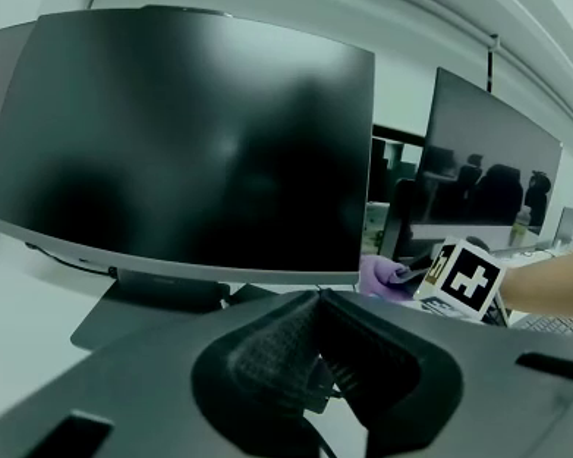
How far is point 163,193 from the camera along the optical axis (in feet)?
0.801

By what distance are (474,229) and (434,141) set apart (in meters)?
0.249

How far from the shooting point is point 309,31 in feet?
1.853

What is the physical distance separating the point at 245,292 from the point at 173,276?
0.465ft

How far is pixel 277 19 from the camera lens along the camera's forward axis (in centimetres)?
54.3

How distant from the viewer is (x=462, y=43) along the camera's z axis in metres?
0.597

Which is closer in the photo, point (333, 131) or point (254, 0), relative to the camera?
point (333, 131)

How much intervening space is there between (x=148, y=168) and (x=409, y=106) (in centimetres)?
87.8

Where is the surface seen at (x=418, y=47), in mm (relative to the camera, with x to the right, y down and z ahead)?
(523, -718, 603)

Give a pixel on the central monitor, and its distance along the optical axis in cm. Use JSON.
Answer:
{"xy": [188, 147], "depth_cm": 23.7}

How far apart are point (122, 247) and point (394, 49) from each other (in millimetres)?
995

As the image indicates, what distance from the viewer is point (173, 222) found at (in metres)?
0.253

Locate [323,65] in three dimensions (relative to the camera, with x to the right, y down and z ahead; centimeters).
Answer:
(4.3, -21.2, 23.6)

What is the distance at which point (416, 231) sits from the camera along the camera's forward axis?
14.97 inches

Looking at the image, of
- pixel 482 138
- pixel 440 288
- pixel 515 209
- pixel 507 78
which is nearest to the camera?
pixel 440 288

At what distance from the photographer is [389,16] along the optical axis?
55.3 cm

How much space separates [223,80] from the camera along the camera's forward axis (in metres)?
0.225
